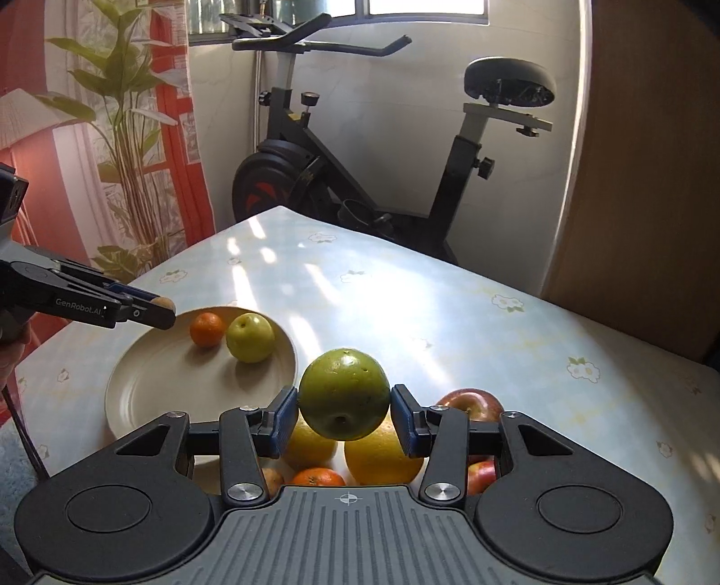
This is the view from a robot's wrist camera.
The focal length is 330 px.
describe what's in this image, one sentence A gripper holds a green fruit over a table with more fruit and a plate, while another gripper reaches in from the left and an exercise bike stands in the background.
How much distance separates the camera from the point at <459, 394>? 23.5 cm
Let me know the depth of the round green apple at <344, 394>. 12.9 cm
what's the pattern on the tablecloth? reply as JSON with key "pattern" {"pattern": "pale checks with small scattered cartoon-like motifs"}
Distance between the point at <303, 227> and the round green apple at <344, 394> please 50.0 cm
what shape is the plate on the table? The plate is round.
